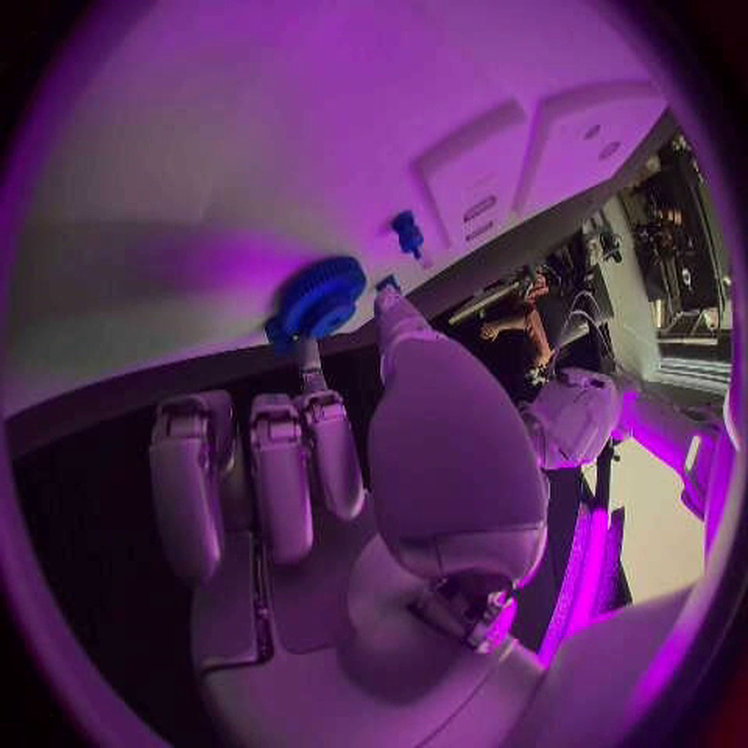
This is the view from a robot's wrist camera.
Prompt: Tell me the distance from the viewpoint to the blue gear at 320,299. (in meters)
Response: 0.120 m

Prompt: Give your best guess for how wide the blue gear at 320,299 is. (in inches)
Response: 1.5 in

